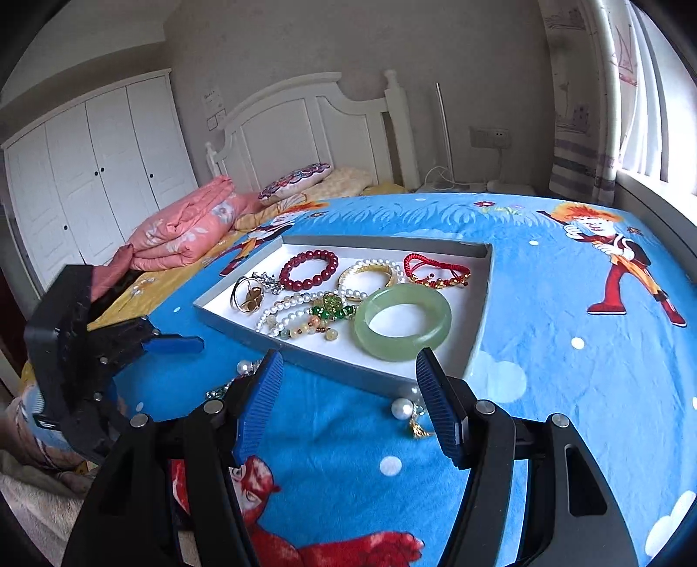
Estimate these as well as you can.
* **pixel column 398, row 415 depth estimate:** 0.151 m.
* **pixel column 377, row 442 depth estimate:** 0.145 m.
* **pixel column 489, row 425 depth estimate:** 0.063 m.
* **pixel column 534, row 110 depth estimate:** 0.717 m.
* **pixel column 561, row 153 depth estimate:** 0.578 m.
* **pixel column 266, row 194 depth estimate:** 1.142 m.
